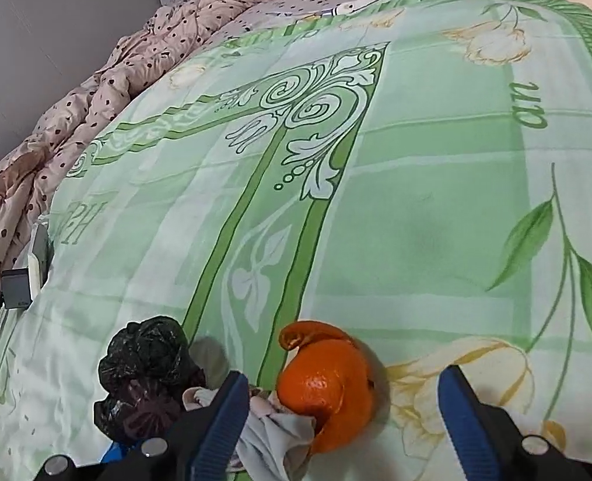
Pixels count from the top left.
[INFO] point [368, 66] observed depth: 35 cm.
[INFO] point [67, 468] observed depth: 6 cm.
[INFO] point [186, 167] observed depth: 41 cm.
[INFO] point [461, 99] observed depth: 25 cm.
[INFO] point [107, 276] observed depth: 36 cm.
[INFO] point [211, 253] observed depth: 29 cm.
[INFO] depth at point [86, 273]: 39 cm.
